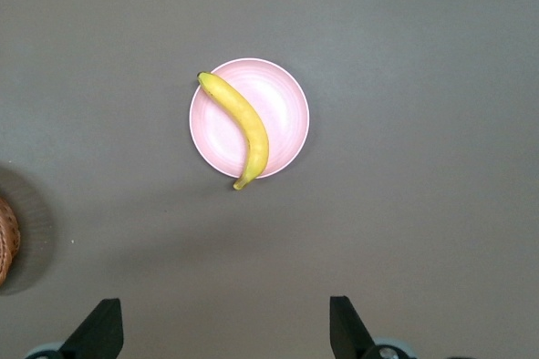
1. What is the forward (approach-axis) distance from the jaw tips to the banana located at <235, 105>? Write numbers in words.
Sixteen inches
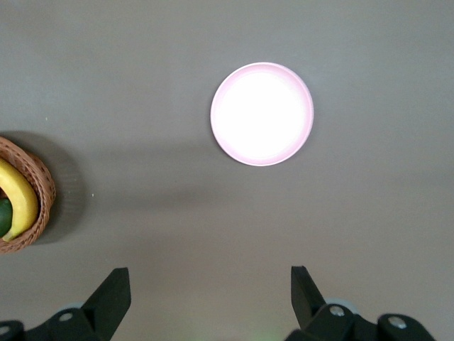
2. What is the forward (approach-axis) distance from the jaw tips to the pink plate located at <262, 108>? Write numbers in words.
Fifteen inches
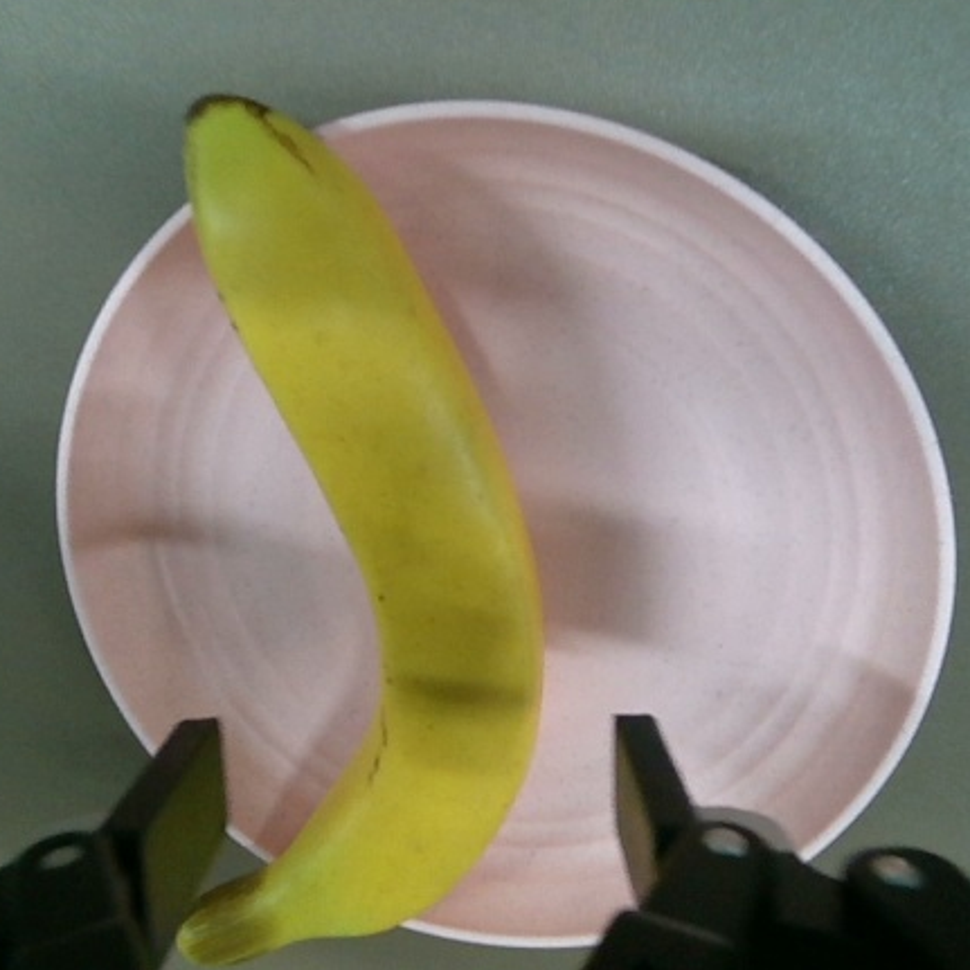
3. What is the forward (approach-axis) distance from the jaw tips to the plate located at <707, 410>? Write numbers in words.
One inch
